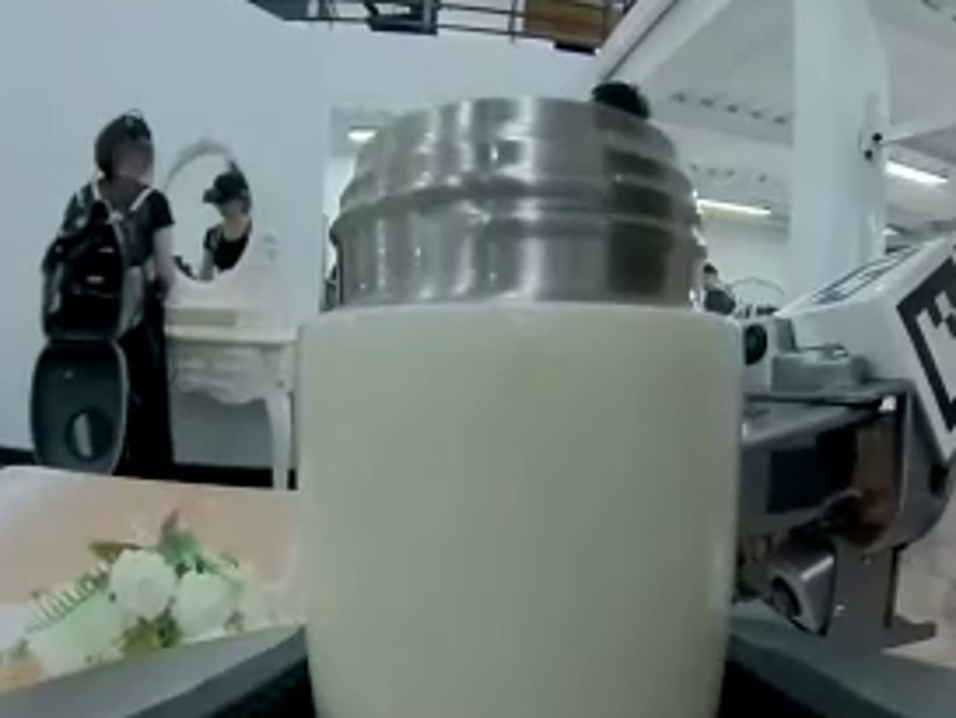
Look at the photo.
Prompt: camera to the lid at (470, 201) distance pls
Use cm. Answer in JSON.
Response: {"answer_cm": 8.2}

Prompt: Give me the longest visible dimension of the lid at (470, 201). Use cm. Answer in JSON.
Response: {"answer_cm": 6.0}

